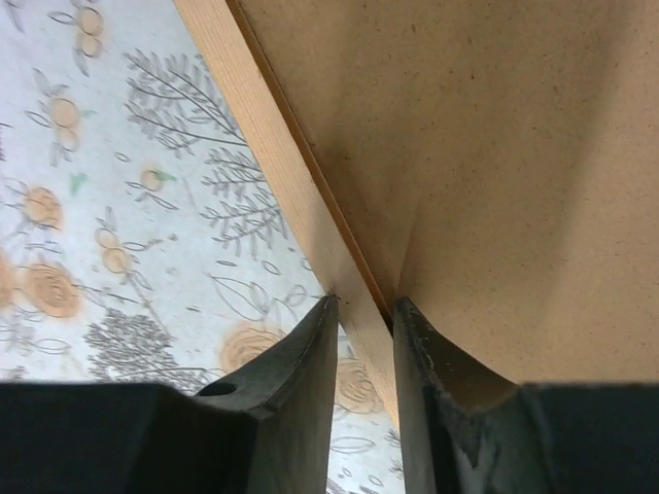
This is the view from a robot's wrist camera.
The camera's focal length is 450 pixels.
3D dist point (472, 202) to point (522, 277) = 3.0 cm
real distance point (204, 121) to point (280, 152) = 3.7 cm
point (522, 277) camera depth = 13.9 cm
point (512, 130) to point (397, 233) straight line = 4.8 cm
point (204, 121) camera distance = 16.4 cm
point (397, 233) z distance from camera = 14.8 cm
